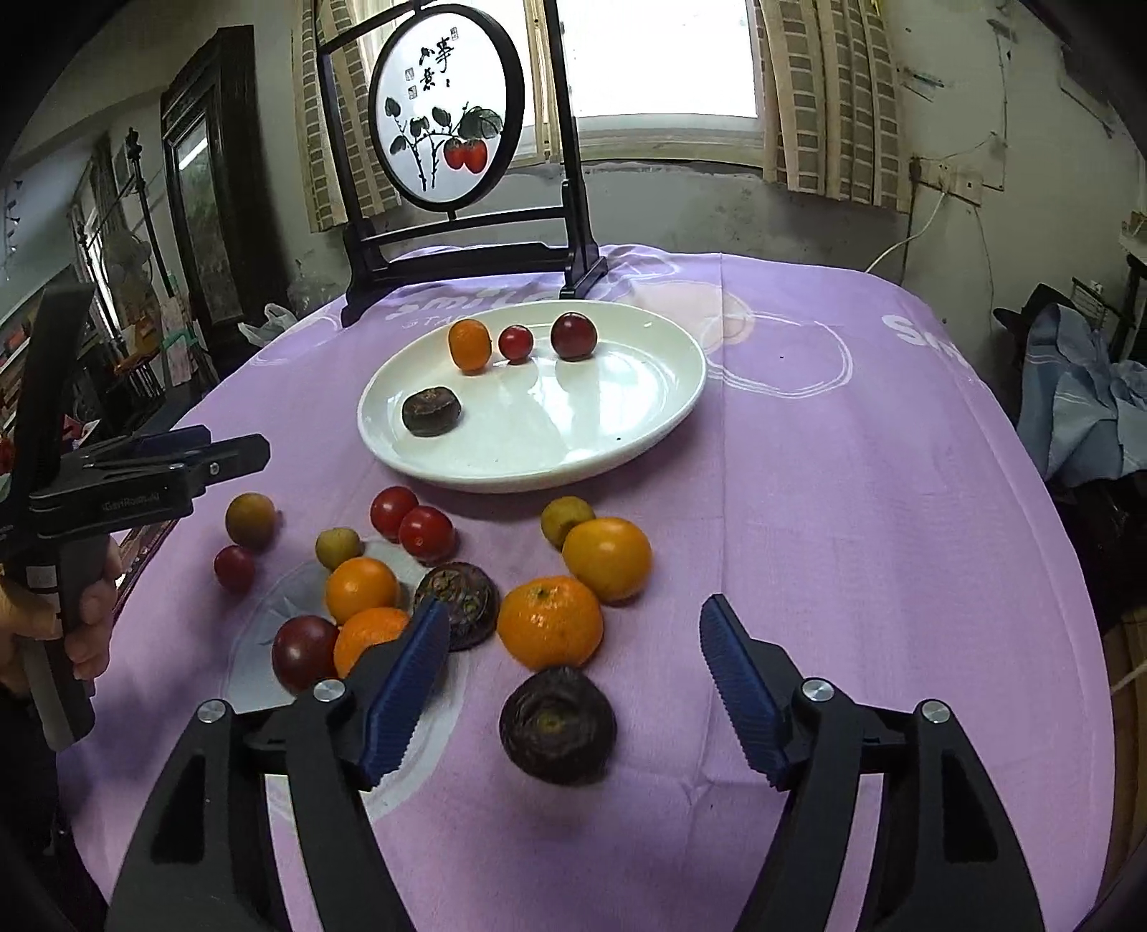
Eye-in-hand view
Suppose the red cherry tomato at (x=515, y=343) and the larger orange mandarin at (x=550, y=622) were shifted, keeping their distances from the camera, so it looked straight through both. Which would be at the back, the larger orange mandarin at (x=550, y=622) or the red cherry tomato at (x=515, y=343)? Answer in JSON. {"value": "the red cherry tomato"}
Assuming identical actual sizes, which would cover more pixels: the larger orange mandarin at (x=550, y=622) or the dark red plum? Answer in JSON. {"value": "the larger orange mandarin"}
